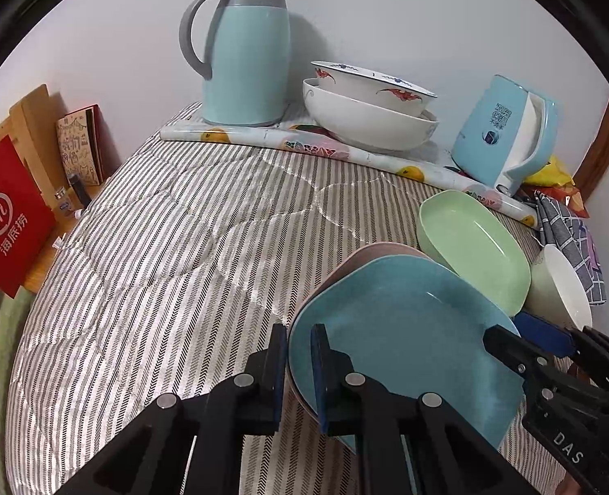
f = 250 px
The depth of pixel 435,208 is 25 centimetres.
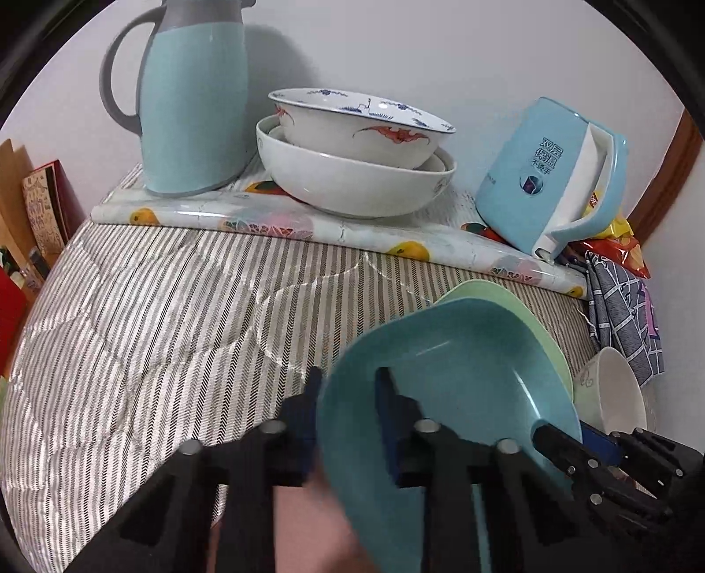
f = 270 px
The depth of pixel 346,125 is 16 centimetres.
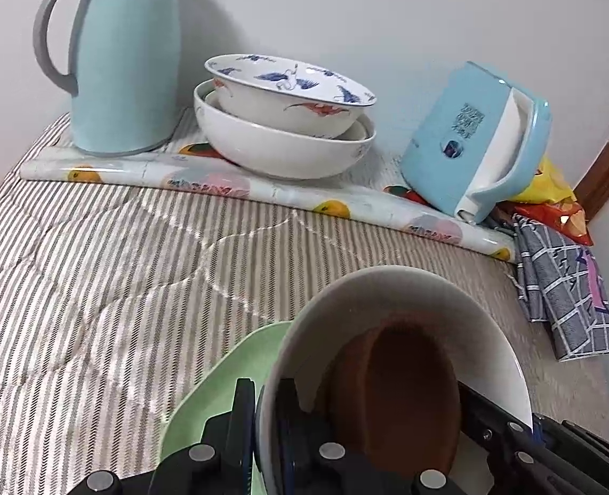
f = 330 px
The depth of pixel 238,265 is 26 centimetres.
